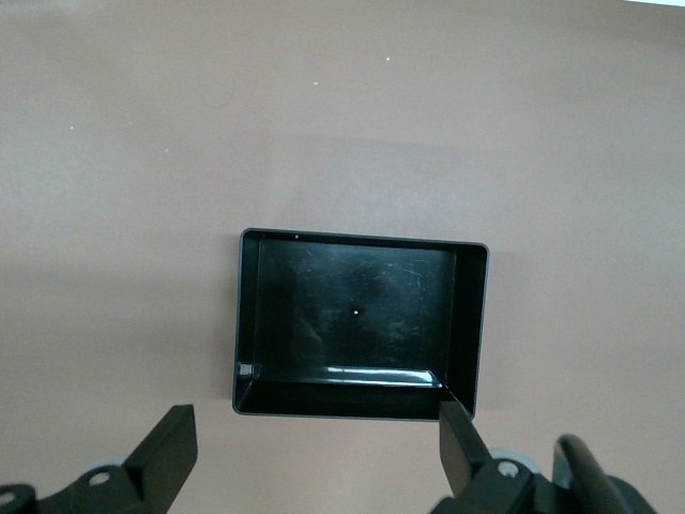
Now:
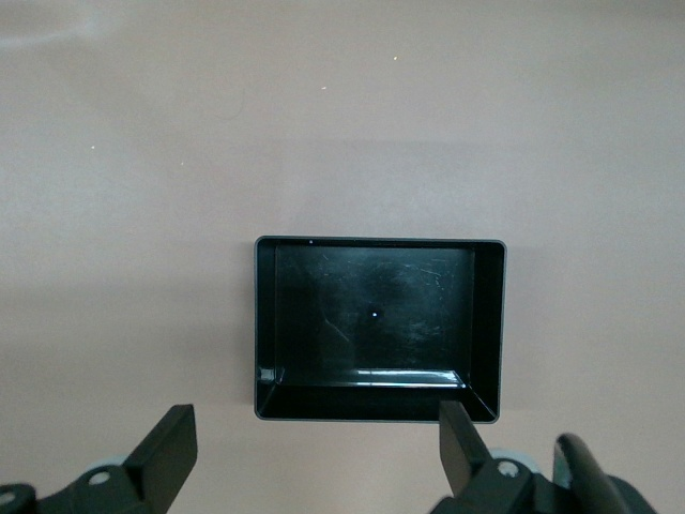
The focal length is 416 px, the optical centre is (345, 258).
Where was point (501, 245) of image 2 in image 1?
[484, 249]
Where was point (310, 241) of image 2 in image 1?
[296, 236]
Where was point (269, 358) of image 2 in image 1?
[248, 352]
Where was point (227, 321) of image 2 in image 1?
[206, 314]
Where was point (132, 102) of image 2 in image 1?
[116, 84]
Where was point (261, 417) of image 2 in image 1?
[239, 411]
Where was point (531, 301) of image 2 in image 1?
[508, 304]
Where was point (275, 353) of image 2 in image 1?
[254, 348]
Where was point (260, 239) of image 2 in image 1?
[246, 231]
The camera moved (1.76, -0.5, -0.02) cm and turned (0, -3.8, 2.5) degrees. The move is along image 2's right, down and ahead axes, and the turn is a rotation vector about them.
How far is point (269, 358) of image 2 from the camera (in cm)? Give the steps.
Match in image 1: (248, 352)
Lens distortion: small
With the camera's turn undone = (248, 352) rotated by (0, 3.8, -2.5) degrees = (281, 354)
Parallax in x = 281 − 269 = 12 px
Pixels from centre = 281 − 345 = -64 px
Depth = (focal length × move right − pixels from centre × move ahead) / parallax = (416 × 1.76 − (-64) × (-0.02)) / 12 = (732.16 − 1.28) / 12 = 730.88 / 12 = 60.9 cm
